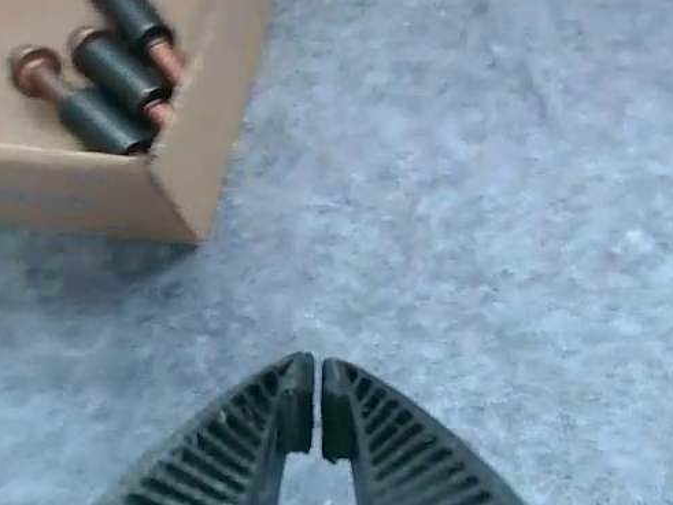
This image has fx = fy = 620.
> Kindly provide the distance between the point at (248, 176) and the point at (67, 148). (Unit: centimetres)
The distance is about 7 centimetres.
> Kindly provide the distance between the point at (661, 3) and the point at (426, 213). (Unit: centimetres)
The distance is about 12 centimetres.
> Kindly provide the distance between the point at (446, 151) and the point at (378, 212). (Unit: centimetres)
The distance is about 3 centimetres.
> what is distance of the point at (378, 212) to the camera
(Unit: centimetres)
Close to 21 centimetres.
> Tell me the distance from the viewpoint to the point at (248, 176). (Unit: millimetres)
Close to 221 millimetres.
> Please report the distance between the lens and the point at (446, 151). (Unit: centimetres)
21 centimetres or so.
